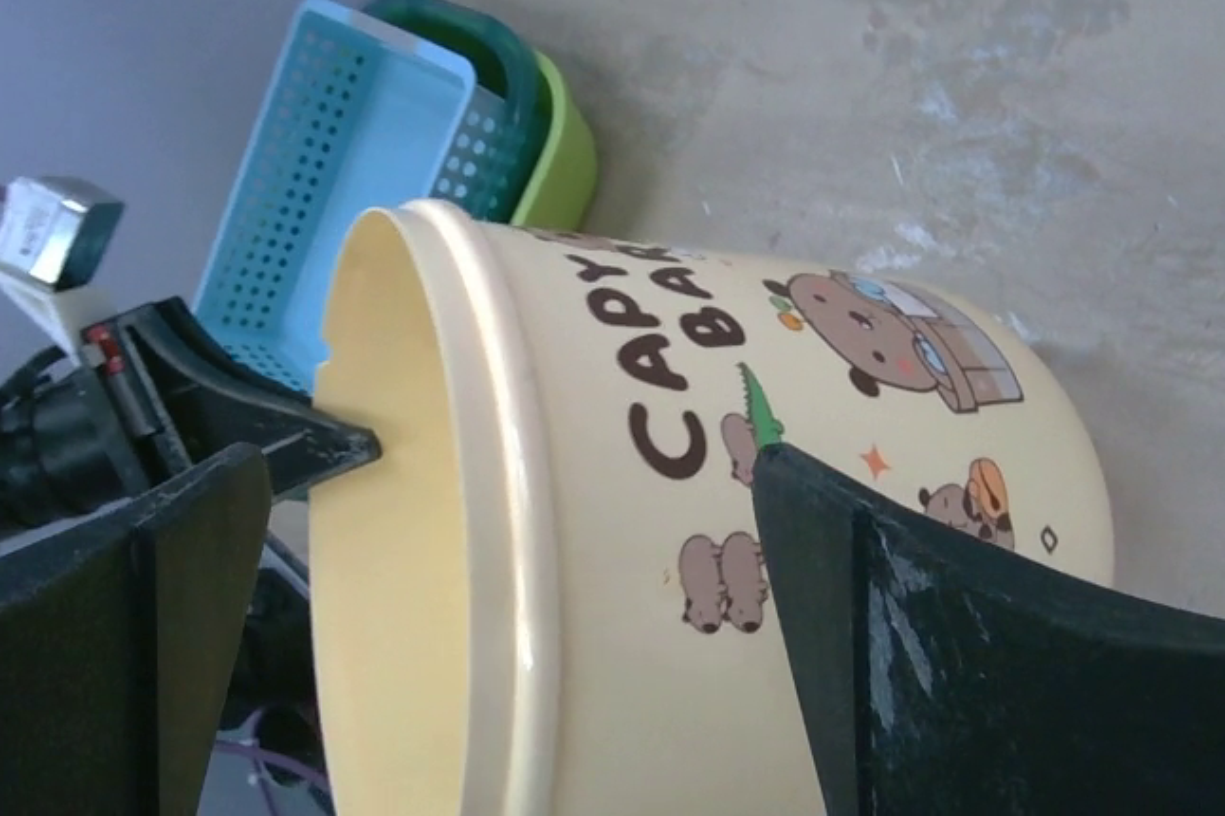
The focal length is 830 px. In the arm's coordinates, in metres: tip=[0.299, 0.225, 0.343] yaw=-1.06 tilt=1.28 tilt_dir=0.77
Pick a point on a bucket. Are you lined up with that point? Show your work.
Bucket: at (573, 370)
Going straight down, the gripper lands at: (658, 489)
Error right in the picture ≈ -0.013 m
Error up in the picture ≈ 0.027 m
Picture right, in the arm's axes = (cos(yaw), sin(yaw)) = (cos(-1.06), sin(-1.06)) = (0.489, -0.872)
Picture up, in the arm's axes = (-sin(yaw), cos(yaw)) = (0.872, 0.489)
Move = error right × picture right + error up × picture up = -0.013 × (0.489, -0.872) + 0.027 × (0.872, 0.489) = (0.017, 0.025) m
New position = tip + move = (0.299, 0.225) + (0.017, 0.025) = (0.316, 0.250) m
Distance to move = √(0.017² + 0.025²) = 0.030 m
Lined up (within 0.02 m)? 0.030 ≥ 0.02, so no
